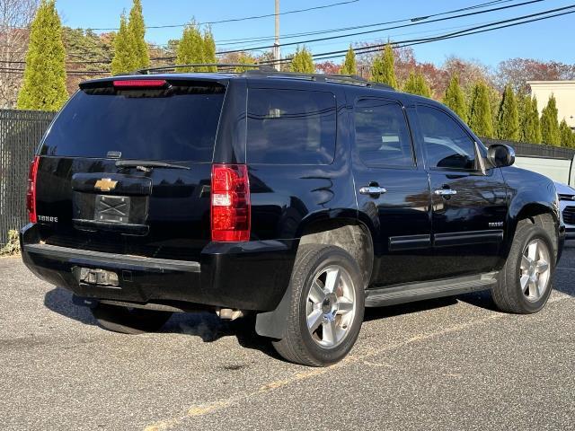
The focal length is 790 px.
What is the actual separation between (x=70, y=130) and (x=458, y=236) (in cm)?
313

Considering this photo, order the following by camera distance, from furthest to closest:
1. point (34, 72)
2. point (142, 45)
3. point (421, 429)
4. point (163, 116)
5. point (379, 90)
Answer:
point (142, 45) > point (34, 72) > point (379, 90) > point (163, 116) > point (421, 429)

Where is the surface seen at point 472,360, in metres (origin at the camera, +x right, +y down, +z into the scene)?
(1.29, 1.01, 5.50)

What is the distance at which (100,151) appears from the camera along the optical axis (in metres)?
5.16

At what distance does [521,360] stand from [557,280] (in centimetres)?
411

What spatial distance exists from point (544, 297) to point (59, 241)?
177 inches

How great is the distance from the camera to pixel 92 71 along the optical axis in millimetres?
59281

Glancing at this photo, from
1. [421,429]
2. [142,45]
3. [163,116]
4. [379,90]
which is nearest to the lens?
[421,429]

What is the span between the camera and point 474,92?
30500 millimetres

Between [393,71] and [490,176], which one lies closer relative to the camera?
[490,176]

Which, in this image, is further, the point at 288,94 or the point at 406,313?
the point at 406,313

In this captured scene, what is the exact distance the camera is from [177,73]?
5301 mm

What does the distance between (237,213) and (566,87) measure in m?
68.9

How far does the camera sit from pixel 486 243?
670cm

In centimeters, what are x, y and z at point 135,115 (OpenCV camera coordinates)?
(-100, -66, 516)

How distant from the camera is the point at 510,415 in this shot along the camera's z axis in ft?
14.4

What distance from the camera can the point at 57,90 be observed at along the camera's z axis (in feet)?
52.4

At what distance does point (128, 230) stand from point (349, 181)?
5.11ft

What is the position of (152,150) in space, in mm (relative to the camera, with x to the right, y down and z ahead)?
(-849, -409, 4957)

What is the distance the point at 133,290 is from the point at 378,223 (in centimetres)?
183

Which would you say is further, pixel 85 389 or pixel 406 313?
pixel 406 313

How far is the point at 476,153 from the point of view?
683cm

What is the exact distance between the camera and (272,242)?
487cm
